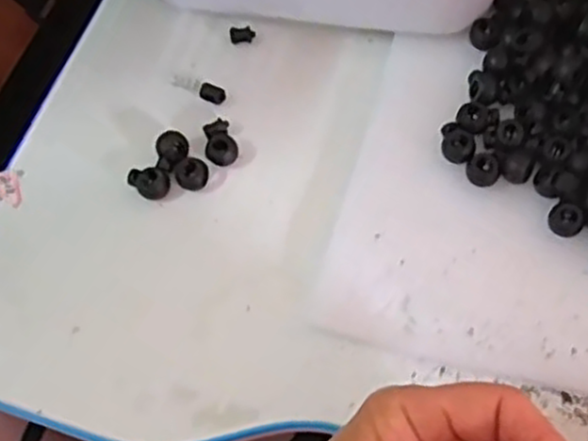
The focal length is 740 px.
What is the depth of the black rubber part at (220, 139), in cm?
41.2
